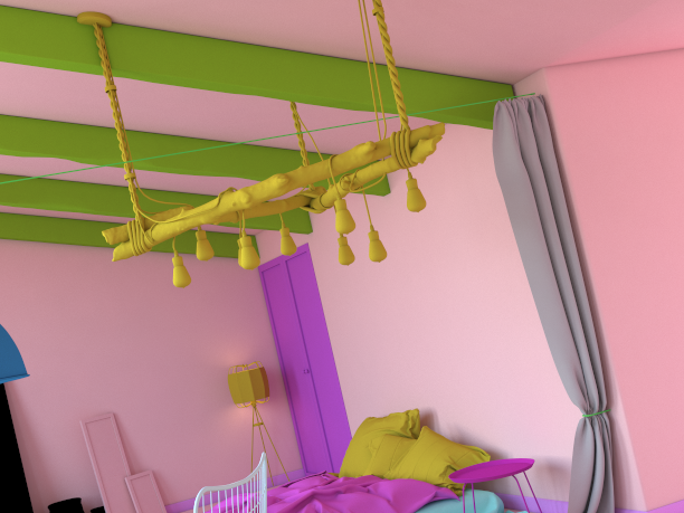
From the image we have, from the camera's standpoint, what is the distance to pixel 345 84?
618cm

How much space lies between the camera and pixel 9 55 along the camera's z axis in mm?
5437

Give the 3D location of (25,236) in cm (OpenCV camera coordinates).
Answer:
(-347, -23, 1068)

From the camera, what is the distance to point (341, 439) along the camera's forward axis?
1045 centimetres

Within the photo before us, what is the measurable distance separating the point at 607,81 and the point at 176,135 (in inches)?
128

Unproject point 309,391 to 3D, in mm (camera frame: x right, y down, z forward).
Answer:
(-369, 1511, 11008)

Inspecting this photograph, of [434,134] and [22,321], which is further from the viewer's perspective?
[22,321]

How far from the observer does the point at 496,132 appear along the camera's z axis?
6297mm

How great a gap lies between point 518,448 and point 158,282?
535 cm

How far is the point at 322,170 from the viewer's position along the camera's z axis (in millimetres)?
5028

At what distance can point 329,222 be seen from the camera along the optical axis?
9721mm

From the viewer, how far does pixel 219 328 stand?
37.8ft

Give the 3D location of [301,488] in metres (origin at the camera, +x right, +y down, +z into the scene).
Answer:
(-0.33, 1.87, 7.87)

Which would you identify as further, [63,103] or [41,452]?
[41,452]

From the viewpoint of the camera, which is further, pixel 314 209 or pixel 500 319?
pixel 500 319

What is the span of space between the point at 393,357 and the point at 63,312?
4051mm

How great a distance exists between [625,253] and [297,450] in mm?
6190

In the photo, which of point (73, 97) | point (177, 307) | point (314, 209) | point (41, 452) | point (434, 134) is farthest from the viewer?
point (177, 307)

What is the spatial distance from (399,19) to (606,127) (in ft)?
5.46

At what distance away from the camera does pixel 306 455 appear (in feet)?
37.7

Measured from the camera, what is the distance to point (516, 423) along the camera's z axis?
7305 mm

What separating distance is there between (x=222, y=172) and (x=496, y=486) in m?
3.27

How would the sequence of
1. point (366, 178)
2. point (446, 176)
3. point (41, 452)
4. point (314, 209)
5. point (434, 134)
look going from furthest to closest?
point (41, 452) > point (446, 176) > point (314, 209) > point (366, 178) > point (434, 134)
